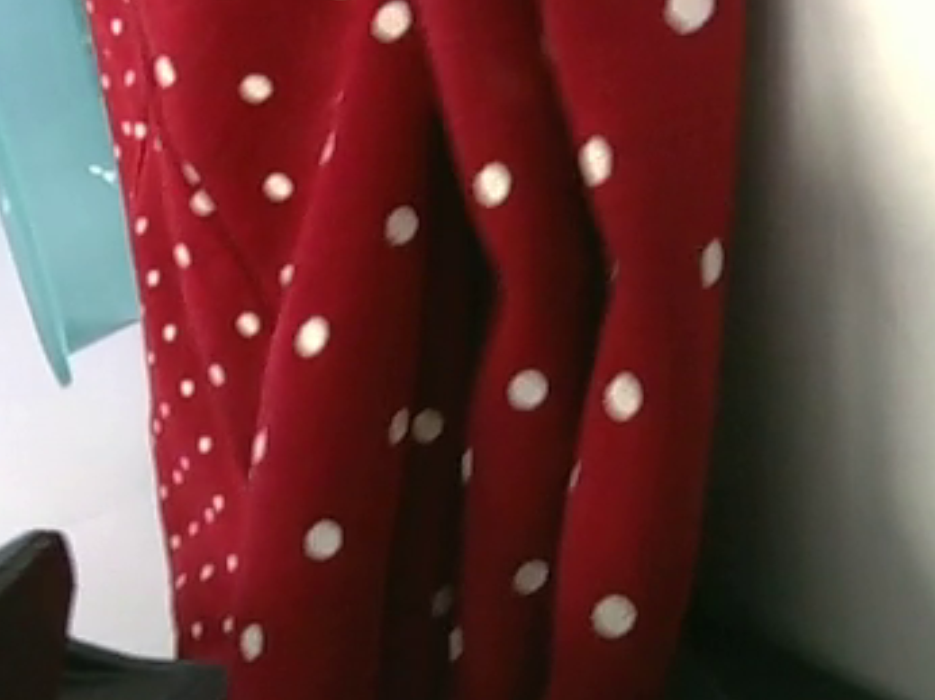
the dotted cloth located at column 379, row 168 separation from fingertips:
6.7 centimetres.
